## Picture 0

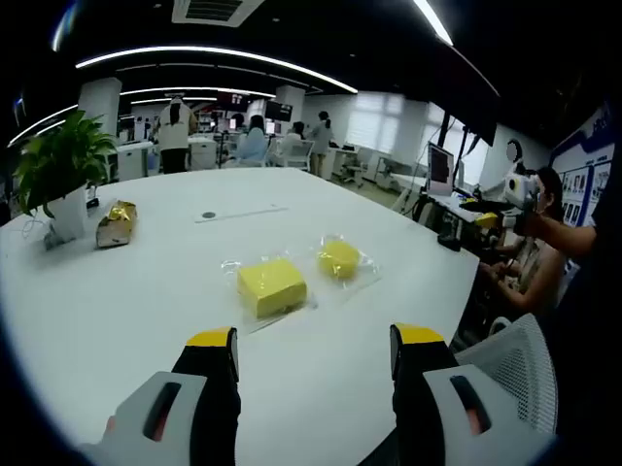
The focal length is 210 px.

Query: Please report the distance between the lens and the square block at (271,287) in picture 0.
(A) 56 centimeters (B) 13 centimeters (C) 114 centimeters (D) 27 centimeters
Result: D
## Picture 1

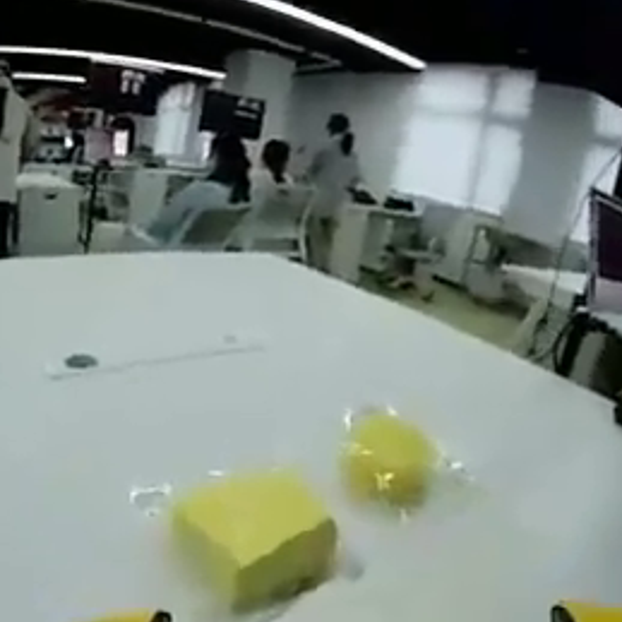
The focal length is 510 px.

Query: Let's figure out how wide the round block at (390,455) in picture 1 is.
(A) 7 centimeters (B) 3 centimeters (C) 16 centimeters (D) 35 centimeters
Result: A
